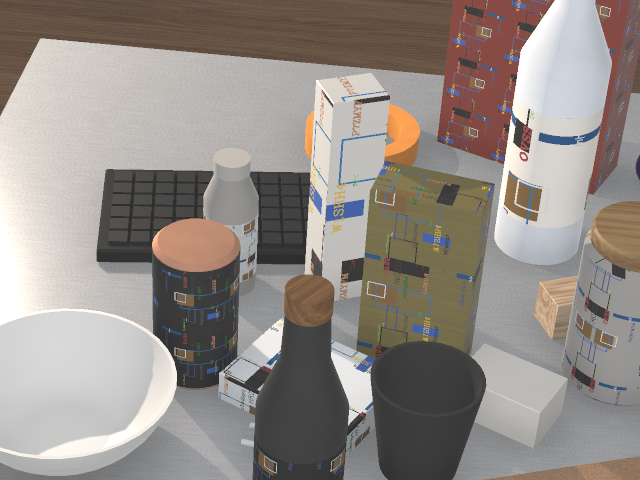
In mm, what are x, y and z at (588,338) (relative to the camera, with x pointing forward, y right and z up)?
(1187, 206, -76)

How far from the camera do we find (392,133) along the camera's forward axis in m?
1.52

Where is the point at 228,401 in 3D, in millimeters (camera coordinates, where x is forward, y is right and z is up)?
(1190, -70, -124)

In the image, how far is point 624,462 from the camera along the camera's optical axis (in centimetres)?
108.7

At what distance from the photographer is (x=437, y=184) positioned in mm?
1158

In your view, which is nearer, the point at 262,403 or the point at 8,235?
the point at 262,403

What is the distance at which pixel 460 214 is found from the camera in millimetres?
1136

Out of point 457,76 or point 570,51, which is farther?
point 457,76

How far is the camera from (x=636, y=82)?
3.35m

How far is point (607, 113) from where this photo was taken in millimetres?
1407

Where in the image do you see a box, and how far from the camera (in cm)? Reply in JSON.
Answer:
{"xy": [344, 177], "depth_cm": 123.1}

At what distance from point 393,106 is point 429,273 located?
0.39m

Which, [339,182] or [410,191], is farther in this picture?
[339,182]

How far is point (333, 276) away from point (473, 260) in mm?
168

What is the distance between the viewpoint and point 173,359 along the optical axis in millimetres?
1183

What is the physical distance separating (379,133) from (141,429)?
0.976ft

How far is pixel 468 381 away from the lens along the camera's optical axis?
1.12 meters

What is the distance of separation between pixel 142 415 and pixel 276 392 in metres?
0.22
